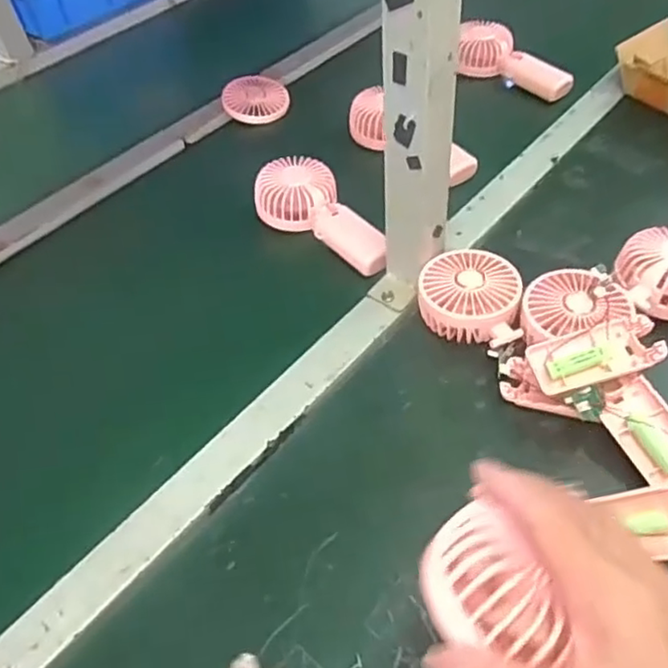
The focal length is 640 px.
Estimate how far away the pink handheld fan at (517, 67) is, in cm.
85.9
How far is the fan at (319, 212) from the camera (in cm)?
65.4
